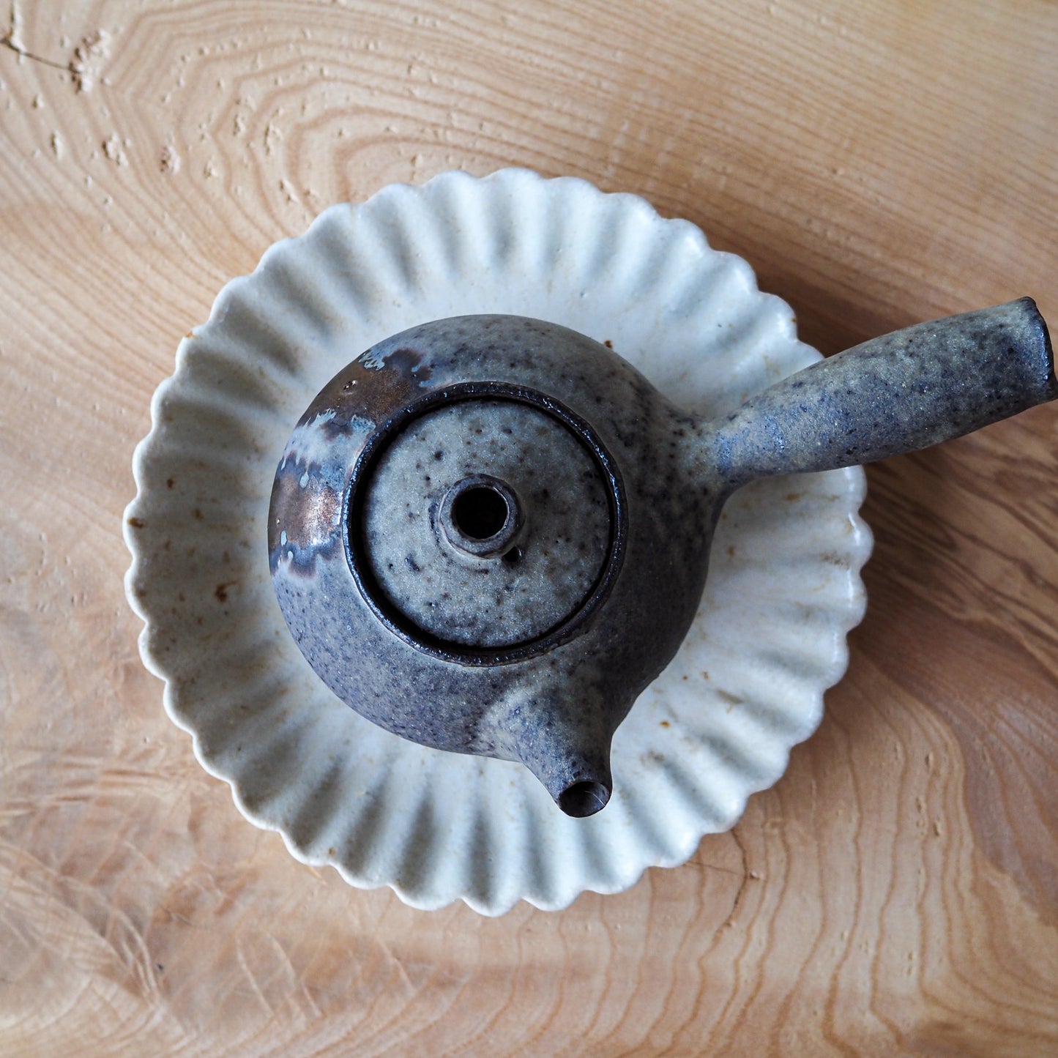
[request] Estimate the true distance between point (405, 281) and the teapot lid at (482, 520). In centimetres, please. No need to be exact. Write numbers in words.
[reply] ten centimetres
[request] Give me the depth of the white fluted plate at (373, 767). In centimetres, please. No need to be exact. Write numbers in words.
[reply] thirty-five centimetres
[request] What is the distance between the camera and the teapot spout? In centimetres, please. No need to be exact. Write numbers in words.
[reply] twenty-seven centimetres
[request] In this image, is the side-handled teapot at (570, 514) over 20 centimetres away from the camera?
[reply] yes
